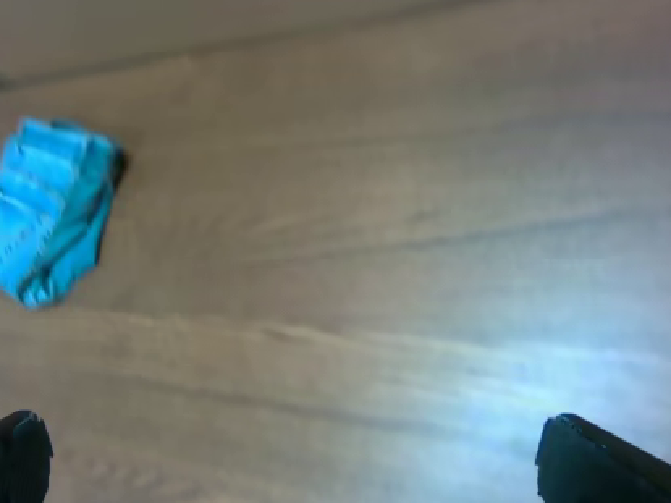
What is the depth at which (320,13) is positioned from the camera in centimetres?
62.7

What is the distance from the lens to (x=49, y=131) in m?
0.68

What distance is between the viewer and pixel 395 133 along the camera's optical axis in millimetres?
558

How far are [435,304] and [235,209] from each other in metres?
0.26

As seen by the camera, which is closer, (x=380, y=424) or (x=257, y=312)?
(x=380, y=424)

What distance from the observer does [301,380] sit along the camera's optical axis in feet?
1.63

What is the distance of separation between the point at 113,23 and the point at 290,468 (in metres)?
0.60

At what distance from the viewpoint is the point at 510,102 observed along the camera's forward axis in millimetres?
524

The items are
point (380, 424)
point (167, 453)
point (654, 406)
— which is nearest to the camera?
point (654, 406)

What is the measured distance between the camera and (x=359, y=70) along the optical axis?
60.5 centimetres

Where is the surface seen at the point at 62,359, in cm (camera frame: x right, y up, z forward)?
(-33.1, -13.1, 60.8)

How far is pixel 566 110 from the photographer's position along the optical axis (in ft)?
1.65

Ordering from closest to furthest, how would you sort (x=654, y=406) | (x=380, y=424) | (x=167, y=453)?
(x=654, y=406), (x=380, y=424), (x=167, y=453)

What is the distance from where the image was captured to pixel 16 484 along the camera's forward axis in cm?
8.1

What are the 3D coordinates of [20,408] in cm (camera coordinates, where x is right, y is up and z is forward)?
(-38.3, -19.1, 60.5)

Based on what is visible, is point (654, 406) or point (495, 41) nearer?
point (654, 406)

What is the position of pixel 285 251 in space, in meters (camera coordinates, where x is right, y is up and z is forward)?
(-0.054, 0.000, 0.553)

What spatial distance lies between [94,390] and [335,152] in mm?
381

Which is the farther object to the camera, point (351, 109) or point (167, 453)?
point (351, 109)

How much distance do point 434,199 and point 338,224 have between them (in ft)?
0.32

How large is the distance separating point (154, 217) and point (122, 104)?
0.717 ft

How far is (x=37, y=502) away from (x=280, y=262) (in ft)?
1.52

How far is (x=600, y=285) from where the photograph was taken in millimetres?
439
